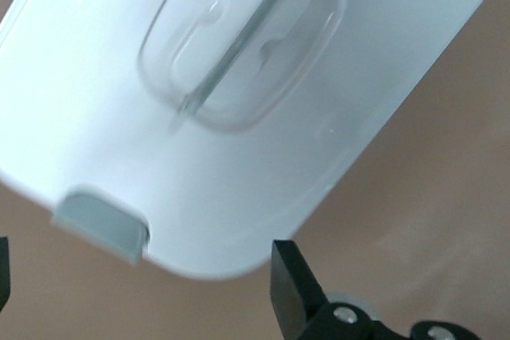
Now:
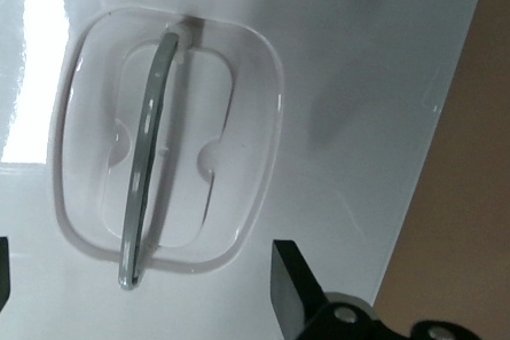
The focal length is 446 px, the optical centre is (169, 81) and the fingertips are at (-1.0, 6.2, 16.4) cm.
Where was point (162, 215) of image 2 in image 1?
[219, 79]
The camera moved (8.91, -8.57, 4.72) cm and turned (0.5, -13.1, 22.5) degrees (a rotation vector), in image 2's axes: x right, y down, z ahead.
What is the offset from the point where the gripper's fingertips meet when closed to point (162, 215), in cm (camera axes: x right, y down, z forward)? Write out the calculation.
In image 1: (219, 79)
Lens distortion: small
Without the rotation = (219, 79) rotated by (-0.5, 13.1, -22.5) degrees = (320, 42)
Shift in y = 42 - 215 = -173 px
Pixels from centre = 42 - 81 = -39 px
Depth = (focal length · move down - pixels from centre · move ahead) / shift = (446 · (-8.57) - (-39) · 4.72) / (-173) = (-3822.22 - (-184.08)) / (-173) = -3638.14 / (-173) = 21.0 cm
Right of the camera = (x - centre x) · depth / focal length = (162 - 169) · 21.0 / 446 = -0.3 cm
Down from the camera = (y - centre y) · depth / focal length = (215 - 81) · 21.0 / 446 = 6.3 cm
Offset = (right, down, depth) - fingertips = (-0.3, 6.3, 21.0) - (-1.0, 6.2, 16.4) = (0.7, 0.1, 4.6) cm
Between the fingers? no
